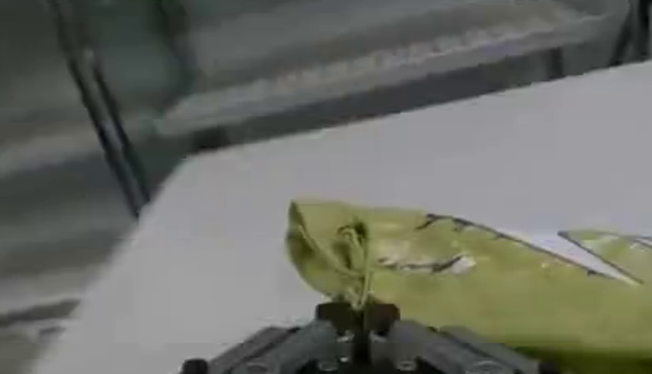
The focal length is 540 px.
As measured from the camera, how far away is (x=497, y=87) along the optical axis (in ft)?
4.607

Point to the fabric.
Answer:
(355, 257)

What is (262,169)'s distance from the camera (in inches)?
22.87

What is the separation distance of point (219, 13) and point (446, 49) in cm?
62.2

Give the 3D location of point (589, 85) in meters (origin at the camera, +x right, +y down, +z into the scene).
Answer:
(0.278, -0.107, 0.567)

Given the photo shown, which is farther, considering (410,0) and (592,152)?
(410,0)

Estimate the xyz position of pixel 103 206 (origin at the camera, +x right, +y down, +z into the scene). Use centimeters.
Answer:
(-65.1, 5.7, 157.4)

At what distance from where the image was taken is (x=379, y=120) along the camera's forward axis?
62.6 cm

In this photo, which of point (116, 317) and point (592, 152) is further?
point (592, 152)

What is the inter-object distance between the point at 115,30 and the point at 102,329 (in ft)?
3.640

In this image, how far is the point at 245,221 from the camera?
0.483 m

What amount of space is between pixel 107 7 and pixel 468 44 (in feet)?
2.780

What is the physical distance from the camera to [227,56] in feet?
4.692

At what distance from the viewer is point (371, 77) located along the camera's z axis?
1.065 m

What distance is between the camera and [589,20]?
0.984 m

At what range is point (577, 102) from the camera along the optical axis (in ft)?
1.760

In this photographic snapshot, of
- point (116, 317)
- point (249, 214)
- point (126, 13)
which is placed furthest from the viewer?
point (126, 13)

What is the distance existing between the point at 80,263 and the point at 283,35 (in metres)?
0.836
